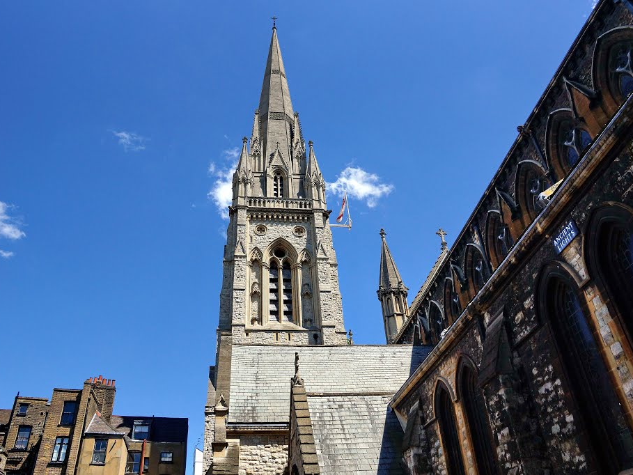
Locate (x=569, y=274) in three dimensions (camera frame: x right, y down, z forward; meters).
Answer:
(4.61, 0.67, 9.08)

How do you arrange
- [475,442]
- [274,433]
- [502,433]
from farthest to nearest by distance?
[274,433]
[475,442]
[502,433]

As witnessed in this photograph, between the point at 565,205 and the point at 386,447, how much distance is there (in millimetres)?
10250

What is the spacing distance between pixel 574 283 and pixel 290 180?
3673cm

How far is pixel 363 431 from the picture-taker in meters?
16.5

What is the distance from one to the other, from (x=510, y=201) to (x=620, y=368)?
11007mm

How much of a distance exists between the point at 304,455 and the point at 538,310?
24.5 feet

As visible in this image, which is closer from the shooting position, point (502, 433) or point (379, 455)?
point (502, 433)

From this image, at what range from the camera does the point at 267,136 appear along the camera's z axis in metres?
48.4

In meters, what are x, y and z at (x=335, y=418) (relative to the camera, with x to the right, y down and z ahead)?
(0.66, 6.20, 16.79)

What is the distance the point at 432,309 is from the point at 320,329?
1081 cm

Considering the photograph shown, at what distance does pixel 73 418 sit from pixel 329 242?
22.1 metres

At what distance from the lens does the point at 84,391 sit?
3216cm

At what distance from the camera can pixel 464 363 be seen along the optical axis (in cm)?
1302

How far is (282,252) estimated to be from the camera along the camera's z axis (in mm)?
39838

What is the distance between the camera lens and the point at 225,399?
19.9m

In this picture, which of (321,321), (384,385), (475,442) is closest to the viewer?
(475,442)

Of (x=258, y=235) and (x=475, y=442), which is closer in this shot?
(x=475, y=442)

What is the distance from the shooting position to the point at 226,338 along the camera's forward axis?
908 inches

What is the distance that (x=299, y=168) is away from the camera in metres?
45.7

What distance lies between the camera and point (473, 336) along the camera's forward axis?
12662mm

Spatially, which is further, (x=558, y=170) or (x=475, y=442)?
(x=558, y=170)

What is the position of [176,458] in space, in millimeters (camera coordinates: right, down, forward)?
(-10205, 16094, 35294)
